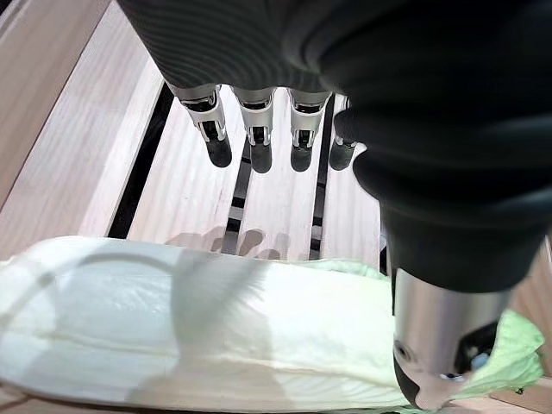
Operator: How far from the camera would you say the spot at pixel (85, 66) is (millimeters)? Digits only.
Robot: 211
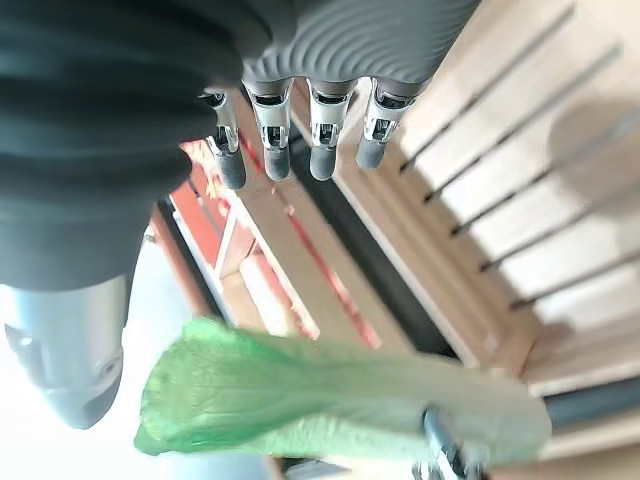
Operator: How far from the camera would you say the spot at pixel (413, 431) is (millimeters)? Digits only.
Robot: 117
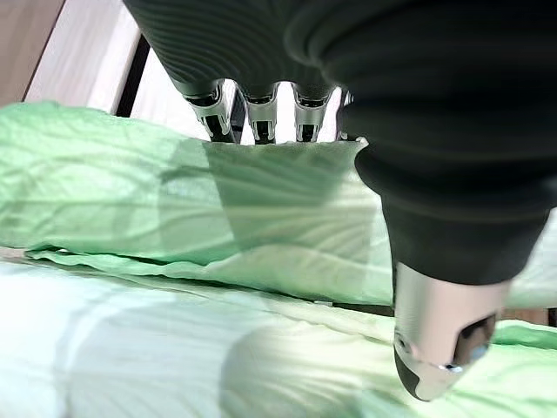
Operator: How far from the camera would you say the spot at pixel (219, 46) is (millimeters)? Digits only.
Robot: 72
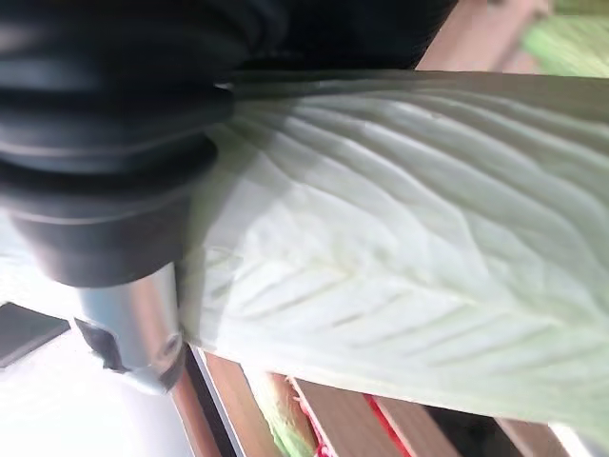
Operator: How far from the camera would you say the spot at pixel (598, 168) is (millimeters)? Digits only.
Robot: 76
